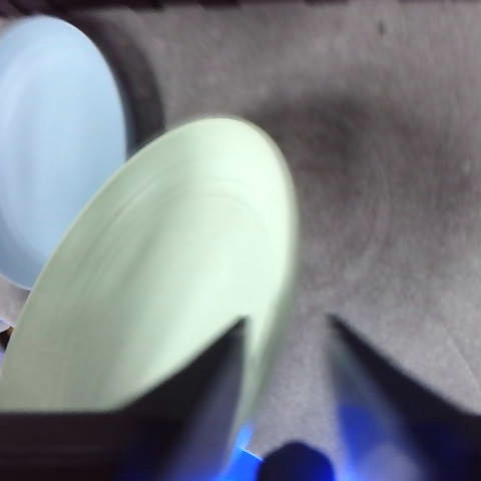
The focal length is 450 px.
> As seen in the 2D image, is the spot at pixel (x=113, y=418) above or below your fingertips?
The spot at pixel (x=113, y=418) appears below the fingertips in the 2D image.
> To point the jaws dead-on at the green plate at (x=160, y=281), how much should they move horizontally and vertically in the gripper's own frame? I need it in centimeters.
Go 6 centimeters left and 3 centimeters down.
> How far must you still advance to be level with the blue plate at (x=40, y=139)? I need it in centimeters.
Roughly 27 centimeters.
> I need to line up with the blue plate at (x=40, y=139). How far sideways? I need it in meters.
About 0.20 meters left.
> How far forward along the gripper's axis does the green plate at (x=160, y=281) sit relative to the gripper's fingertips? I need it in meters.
0.10 meters ahead.
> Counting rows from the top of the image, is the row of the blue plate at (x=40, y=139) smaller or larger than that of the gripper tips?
The row number is smaller for the blue plate at (x=40, y=139).
